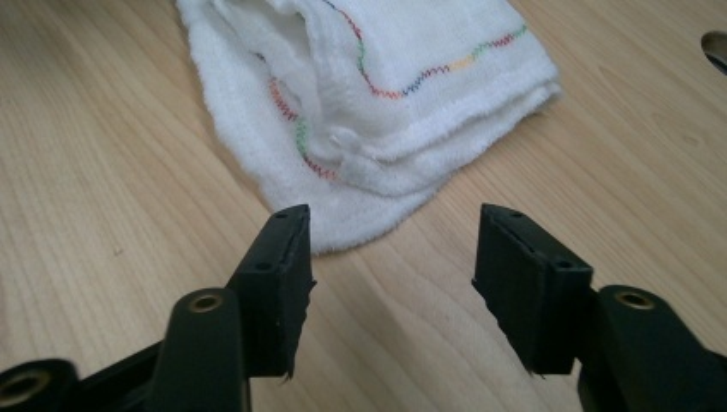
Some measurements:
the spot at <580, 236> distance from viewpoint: 165 millimeters
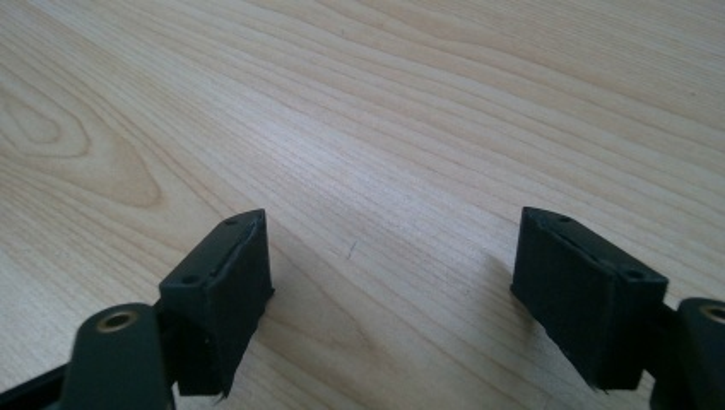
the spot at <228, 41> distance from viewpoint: 161 millimeters
